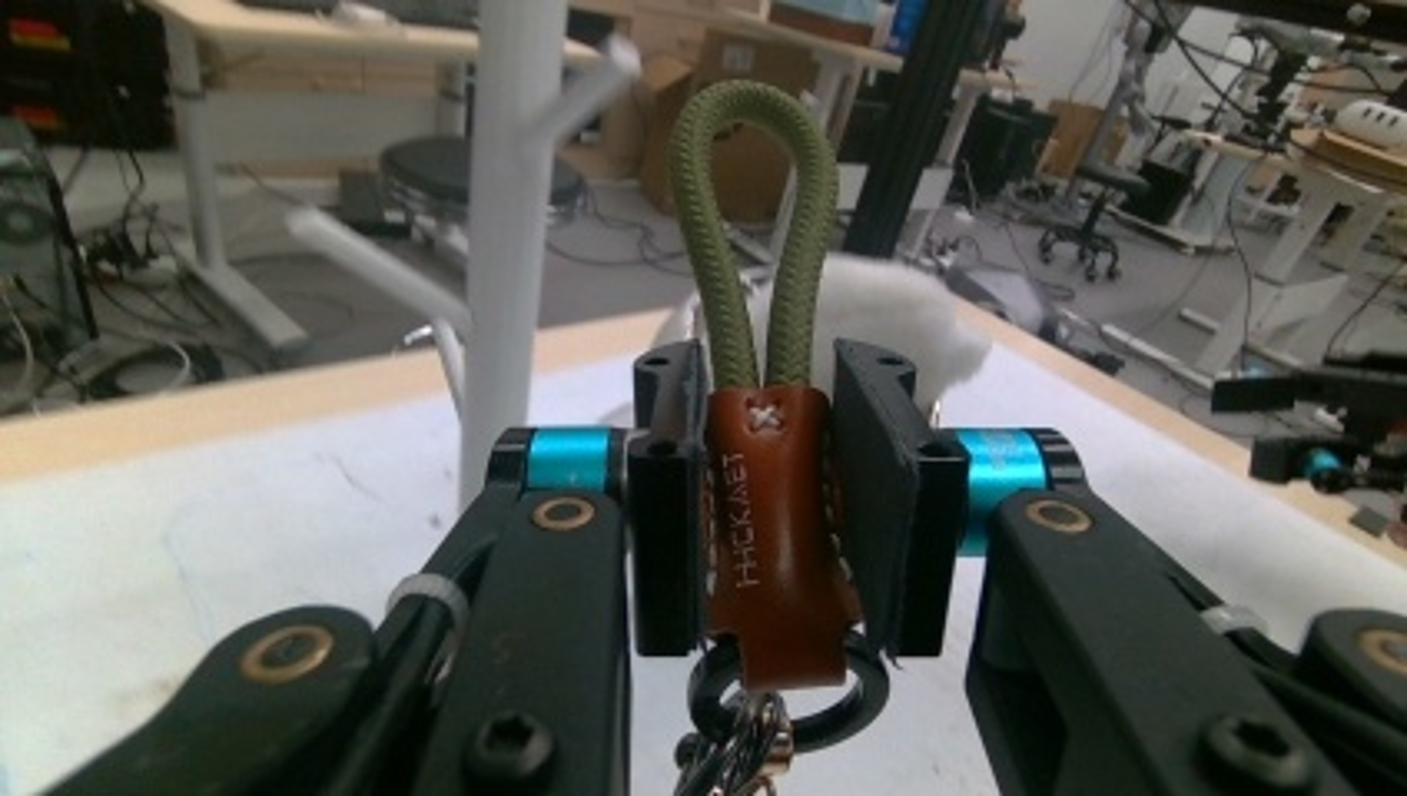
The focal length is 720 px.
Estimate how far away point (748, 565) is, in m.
0.090
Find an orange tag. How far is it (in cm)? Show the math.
Location: (784, 605)
Edges: (772, 389), (788, 687)
Size in pixels = √((788 - 772)² + (687 - 389)²) = 298 px
Physical size ≈ 3.8 cm
Depth = focal length × physical size / size in pixels = 720 × 3.8 / 298 = 9.2 cm
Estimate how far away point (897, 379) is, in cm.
9.5
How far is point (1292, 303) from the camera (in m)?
2.661
